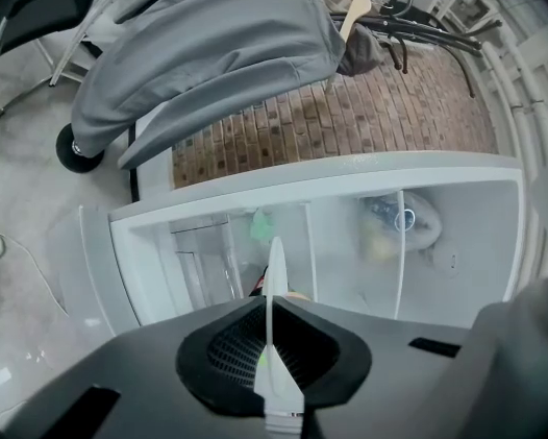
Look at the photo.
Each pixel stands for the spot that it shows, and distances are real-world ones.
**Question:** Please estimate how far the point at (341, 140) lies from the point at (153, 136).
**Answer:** 28.2 in

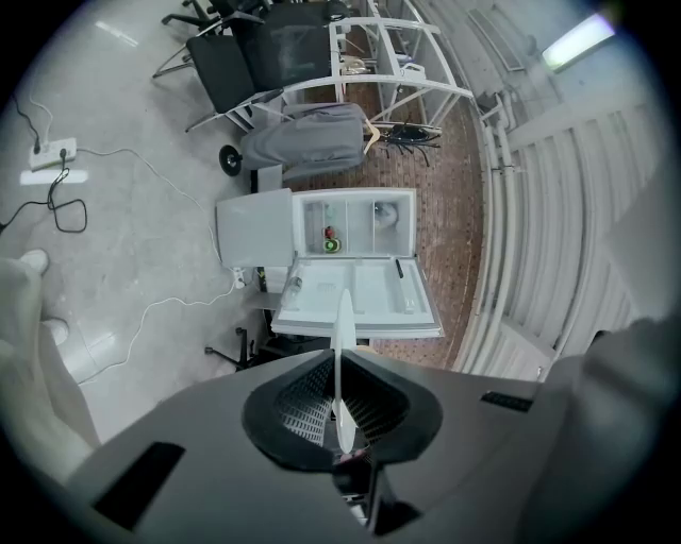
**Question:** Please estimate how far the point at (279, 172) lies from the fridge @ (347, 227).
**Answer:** 37.2 in

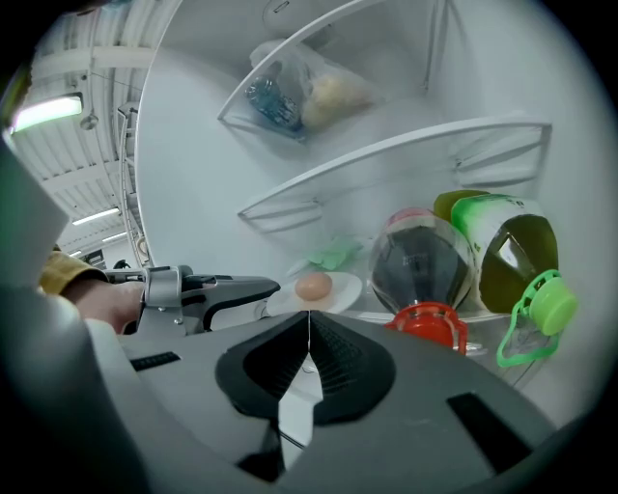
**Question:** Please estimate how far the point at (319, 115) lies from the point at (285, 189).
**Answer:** 12.0 in

